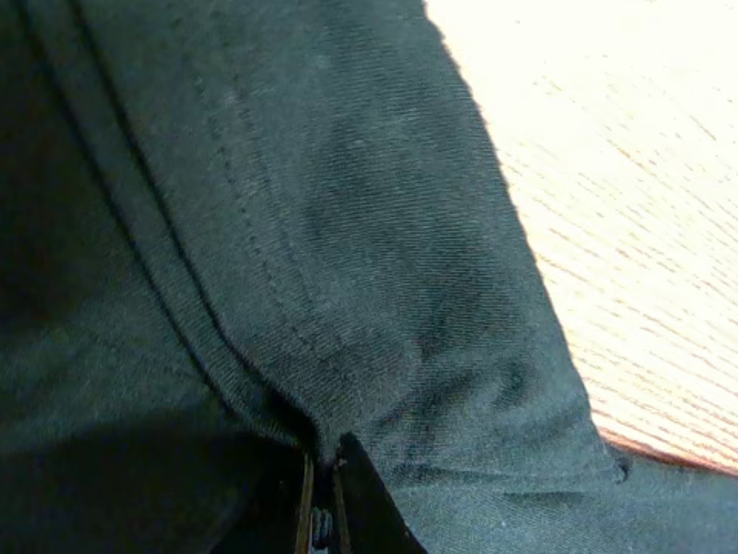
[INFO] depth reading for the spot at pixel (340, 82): 9.2 cm
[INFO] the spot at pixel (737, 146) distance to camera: 15.9 cm
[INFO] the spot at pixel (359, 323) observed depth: 10.1 cm
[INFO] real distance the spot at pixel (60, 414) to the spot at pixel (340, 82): 7.5 cm
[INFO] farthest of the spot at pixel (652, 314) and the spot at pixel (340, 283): the spot at pixel (652, 314)
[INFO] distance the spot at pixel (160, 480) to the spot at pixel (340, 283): 4.9 cm
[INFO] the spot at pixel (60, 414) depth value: 7.7 cm
